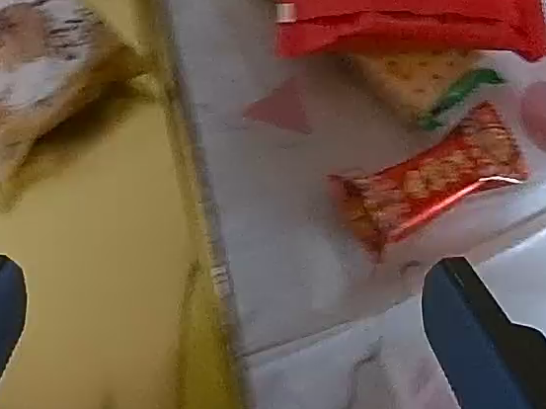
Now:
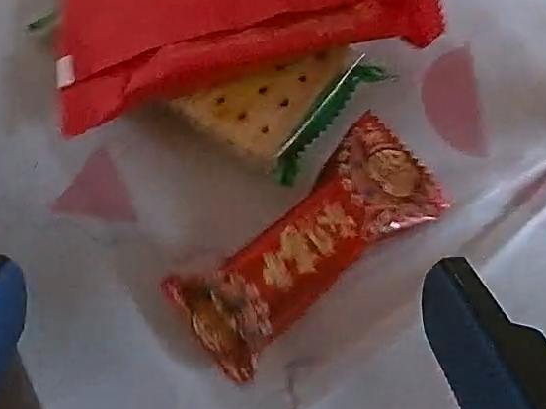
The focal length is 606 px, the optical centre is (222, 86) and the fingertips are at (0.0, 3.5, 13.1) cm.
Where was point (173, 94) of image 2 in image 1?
[359, 50]
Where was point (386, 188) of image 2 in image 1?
[493, 152]
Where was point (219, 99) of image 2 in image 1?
[391, 62]
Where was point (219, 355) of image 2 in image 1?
[362, 238]
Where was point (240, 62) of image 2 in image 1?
[417, 37]
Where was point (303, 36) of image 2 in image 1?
[460, 33]
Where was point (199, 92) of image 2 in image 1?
[377, 54]
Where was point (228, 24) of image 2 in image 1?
[412, 10]
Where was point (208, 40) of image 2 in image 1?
[397, 17]
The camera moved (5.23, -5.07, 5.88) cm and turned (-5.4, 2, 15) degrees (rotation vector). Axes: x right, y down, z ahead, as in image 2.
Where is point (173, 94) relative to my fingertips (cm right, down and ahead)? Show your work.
Same point in image 1: (359, 50)
Lens distortion: small
With the camera's turn undone = (359, 50) rotated by (5.4, -2, -15) degrees = (317, -39)
Parallax in x = 317 − 173 = 144 px
Pixels from centre = 317 − 222 = 95 px
Depth = (focal length × move right − pixels from centre × move ahead) ÷ parallax = (606 × 5.23 − 95 × 5.88) ÷ 144 = (3169.38 − 558.6) ÷ 144 = 2610.78 ÷ 144 = 18.1 cm
Right of the camera = (x − centre x) × depth ÷ focal length = (173 − 222) × 18.1 ÷ 606 = -1.5 cm
Down from the camera = (y − centre y) × depth ÷ focal length = (94 − 86) × 18.1 ÷ 606 = 0.2 cm
From the fingertips = (right, down, depth) − fingertips = (-1.5, 0.2, 18.1) − (0.0, 3.5, 13.1) = (-1.5, -3.3, 5.0) cm
Would the fingertips close on that exact spot? no
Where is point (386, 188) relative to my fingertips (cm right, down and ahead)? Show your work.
Same point in image 1: (493, 152)
Lens distortion: large, but it has little effect on this depth
With the camera's turn undone = (493, 152) rotated by (5.4, -2, -15) degrees = (468, 26)
Parallax in y = 26 − 188 = -162 px
Pixels from centre = 26 − 86 = -60 px
Depth = (focal length × move down − pixels from centre × move ahead) ÷ parallax = (606 × (-5.07) − (-60) × 5.88) ÷ (-162) = (-3072.42 − (-352.8)) ÷ (-162) = -2719.62 ÷ (-162) = 16.8 cm
Right of the camera ≈ 4.7 cm
Down from the camera ≈ 2.9 cm
From the fingertips = (right, down, depth) − fingertips = (4.7, 2.9, 16.8) − (0.0, 3.5, 13.1) = (4.7, -0.6, 3.7) cm
Would the fingertips close on that exact spot? no
